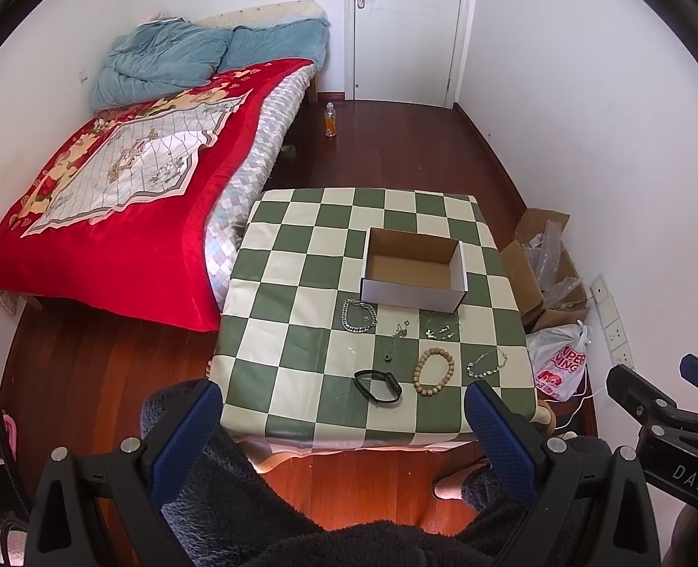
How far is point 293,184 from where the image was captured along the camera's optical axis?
1.400 meters

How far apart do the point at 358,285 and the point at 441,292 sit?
155 millimetres

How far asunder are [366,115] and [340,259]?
5.976 feet

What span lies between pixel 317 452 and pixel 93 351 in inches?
42.37

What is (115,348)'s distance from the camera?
866 millimetres

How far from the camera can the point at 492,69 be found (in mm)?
1345

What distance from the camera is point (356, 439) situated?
1.273 feet

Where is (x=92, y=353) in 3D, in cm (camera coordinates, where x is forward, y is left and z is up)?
(84.1, 105.0, -27.3)

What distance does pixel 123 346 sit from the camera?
2.876ft

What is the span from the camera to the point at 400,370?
447 millimetres

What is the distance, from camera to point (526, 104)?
109.2 cm

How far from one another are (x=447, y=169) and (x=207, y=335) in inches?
57.54

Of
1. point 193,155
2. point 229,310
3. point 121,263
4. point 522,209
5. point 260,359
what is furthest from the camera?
point 522,209

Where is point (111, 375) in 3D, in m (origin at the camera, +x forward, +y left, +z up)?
(0.804, 0.894, -0.336)

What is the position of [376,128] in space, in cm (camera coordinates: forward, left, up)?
(178.8, -18.8, 104.2)

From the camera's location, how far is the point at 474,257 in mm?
585

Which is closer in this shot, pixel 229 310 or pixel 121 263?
pixel 229 310

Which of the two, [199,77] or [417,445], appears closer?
[417,445]

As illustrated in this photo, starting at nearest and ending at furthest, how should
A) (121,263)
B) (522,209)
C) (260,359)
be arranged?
1. (260,359)
2. (121,263)
3. (522,209)

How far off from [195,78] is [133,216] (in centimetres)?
134.8

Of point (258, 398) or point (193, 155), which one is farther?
point (193, 155)

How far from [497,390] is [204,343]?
886mm

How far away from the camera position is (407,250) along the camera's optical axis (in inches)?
21.93
